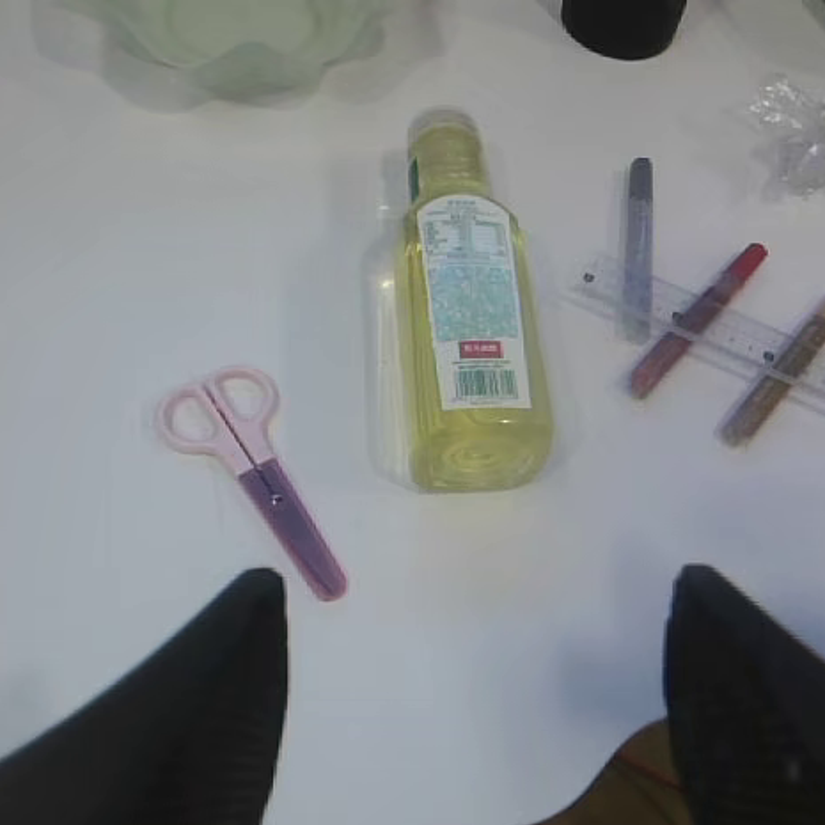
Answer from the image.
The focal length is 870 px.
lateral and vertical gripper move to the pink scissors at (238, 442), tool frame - left: 0.106 m / down: 0.089 m
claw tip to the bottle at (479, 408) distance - 0.234 m
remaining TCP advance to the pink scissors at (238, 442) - 0.262 m
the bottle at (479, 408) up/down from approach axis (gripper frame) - down: 0.058 m
